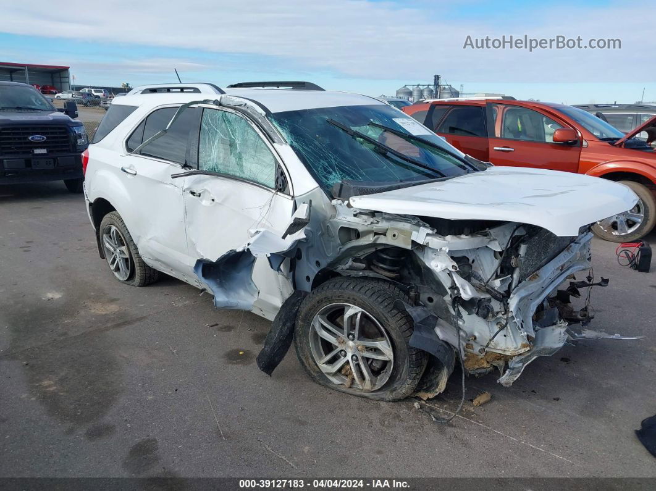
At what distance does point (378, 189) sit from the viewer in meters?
3.40

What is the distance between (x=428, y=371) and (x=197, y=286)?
2080 millimetres

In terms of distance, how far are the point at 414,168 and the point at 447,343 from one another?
149cm

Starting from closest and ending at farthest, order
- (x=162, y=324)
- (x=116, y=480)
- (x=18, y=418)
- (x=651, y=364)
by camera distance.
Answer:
(x=116, y=480), (x=18, y=418), (x=651, y=364), (x=162, y=324)

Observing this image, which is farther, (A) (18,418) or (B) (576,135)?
(B) (576,135)

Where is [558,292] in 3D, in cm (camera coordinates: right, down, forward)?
(177, 36, 413)

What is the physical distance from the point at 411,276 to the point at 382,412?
0.84m

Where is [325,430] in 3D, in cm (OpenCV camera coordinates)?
(-1, 106, 308)

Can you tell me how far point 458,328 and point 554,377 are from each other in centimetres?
115

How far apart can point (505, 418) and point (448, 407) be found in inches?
13.3

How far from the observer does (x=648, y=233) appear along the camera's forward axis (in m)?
7.59

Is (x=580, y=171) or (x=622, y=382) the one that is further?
(x=580, y=171)

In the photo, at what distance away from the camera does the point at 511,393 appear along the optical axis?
3.47 meters

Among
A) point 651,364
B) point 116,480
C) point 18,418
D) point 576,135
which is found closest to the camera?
point 116,480

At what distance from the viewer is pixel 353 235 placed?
3.26 metres

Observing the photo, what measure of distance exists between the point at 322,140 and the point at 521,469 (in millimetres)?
2421

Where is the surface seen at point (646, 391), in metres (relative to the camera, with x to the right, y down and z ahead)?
(2.06, 0.95, 3.48)

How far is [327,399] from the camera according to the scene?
11.2 ft

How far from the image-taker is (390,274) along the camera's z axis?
3236mm

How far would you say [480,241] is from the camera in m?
2.92

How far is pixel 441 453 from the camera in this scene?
289cm

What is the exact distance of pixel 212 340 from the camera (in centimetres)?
425

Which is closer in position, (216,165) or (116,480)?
(116,480)
